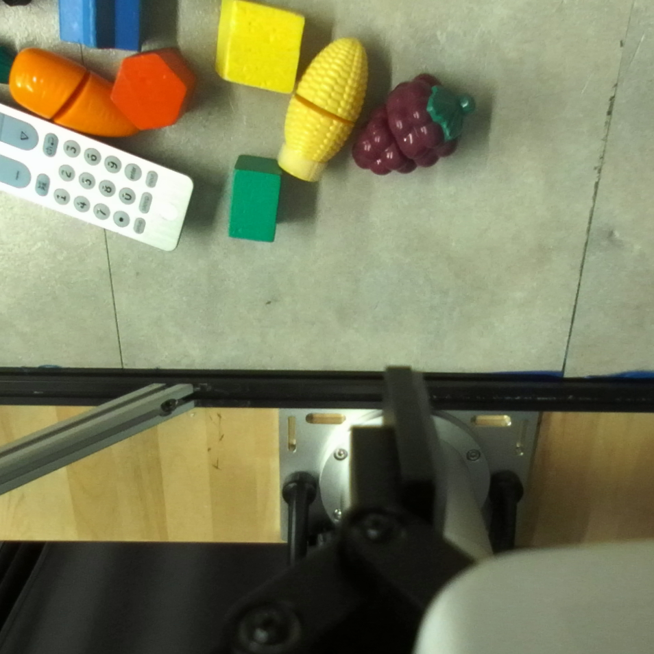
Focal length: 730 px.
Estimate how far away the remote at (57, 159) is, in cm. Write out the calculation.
Physical size ≈ 4.6 cm
Edge pixels: (41, 204), (69, 130)
Apparent size = √((69 − 41)² + (204 − 130)²) = 79 px
Depth = focal length × physical size / apparent size = 730 × 4.6 / 79 = 42.5 cm
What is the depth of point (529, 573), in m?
0.078
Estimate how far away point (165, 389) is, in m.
0.500
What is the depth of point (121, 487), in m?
0.561
